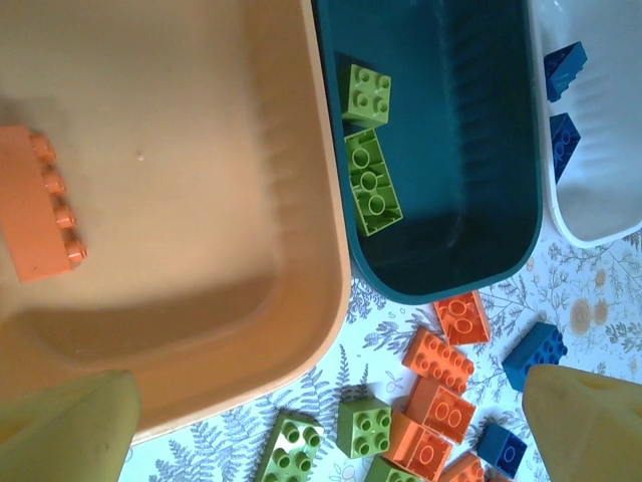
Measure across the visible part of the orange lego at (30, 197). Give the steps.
Real span ≈ 6.3 cm
Edge pixels: (7, 126), (55, 274)
Span in the image = √((55 − 7)² + (274 − 126)²) = 156 px
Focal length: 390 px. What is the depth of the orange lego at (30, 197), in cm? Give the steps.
Depth = focal length × real span / span in the image = 390 × 6.3 / 156 = 15.8 cm
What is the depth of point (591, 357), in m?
0.428
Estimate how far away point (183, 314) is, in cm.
21.9
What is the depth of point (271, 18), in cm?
20.5
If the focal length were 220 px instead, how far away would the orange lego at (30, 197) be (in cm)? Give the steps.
Depth = focal length × real span / span in the image = 220 × 6.3 / 156 = 8.9 cm
